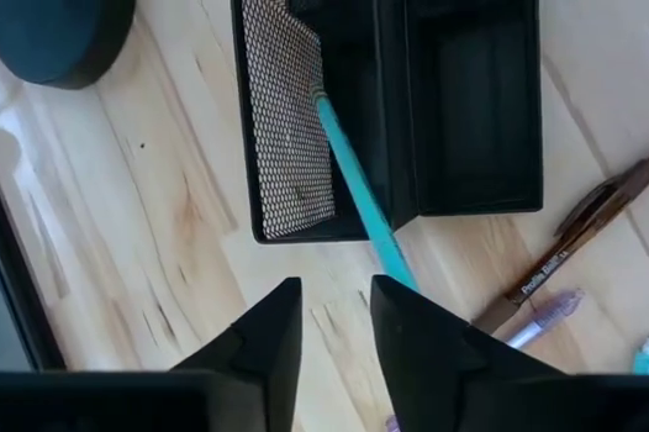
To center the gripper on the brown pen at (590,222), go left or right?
right
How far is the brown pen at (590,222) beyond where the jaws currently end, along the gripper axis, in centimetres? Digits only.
8
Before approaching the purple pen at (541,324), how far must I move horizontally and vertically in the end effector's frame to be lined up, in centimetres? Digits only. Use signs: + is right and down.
[11, 6]
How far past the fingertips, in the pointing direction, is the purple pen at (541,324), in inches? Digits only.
3
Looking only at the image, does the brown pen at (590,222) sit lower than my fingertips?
no
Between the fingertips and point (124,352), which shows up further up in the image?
the fingertips
